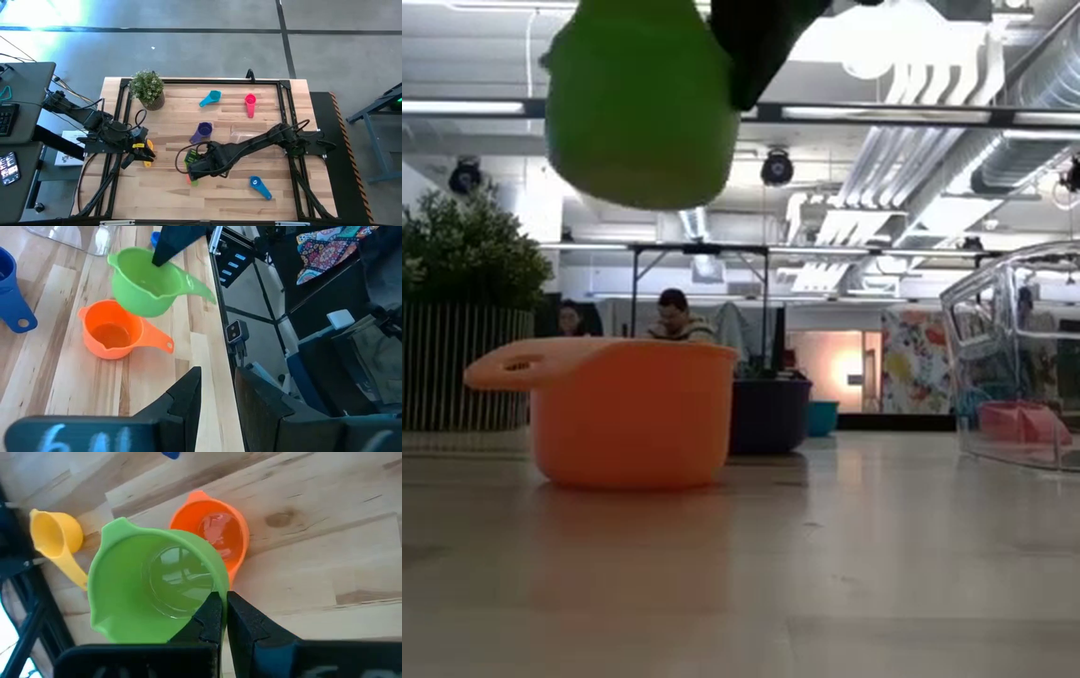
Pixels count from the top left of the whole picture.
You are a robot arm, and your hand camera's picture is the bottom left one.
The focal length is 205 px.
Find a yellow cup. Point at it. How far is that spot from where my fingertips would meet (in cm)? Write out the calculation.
Where the fingertips would meet: pixel (224, 600), depth: about 10.9 cm
Yellow cup: pixel (57, 537), depth: about 32.6 cm
Ahead = object depth - fingertip depth = 32.6 - 10.9 = 21.7 cm
Right of the fingertips: about -25.0 cm
Down from the fingertips: about -6.5 cm
Straight-line distance = sqrt(ahead^2 + right^2 + down^2) = sqrt(21.7^2 + (-25.0)^2 + (-6.5)^2) = 33.7 cm
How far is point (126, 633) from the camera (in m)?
0.128
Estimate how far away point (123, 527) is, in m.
0.102
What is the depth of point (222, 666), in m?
0.310
